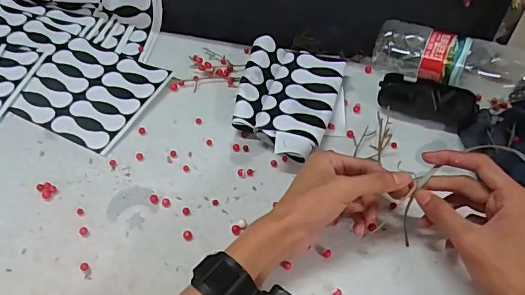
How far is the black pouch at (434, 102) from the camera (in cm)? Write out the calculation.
Edge pixels: (379, 89), (476, 115)
True size ≈ 12.1 cm
Size in the image = √((476 − 379)² + (115 − 89)²) = 100 px
Focal length ≈ 440 px
Distance from the camera = focal length × true size / size in the image = 440 × 12.1 / 100 = 53.2 cm
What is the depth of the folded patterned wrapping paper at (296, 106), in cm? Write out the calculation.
Edge pixels: (309, 53), (274, 153)
True size ≈ 12.7 cm
Size in the image = √((309 − 274)² + (153 − 53)²) = 106 px
Distance from the camera = focal length × true size / size in the image = 440 × 12.7 / 106 = 52.7 cm
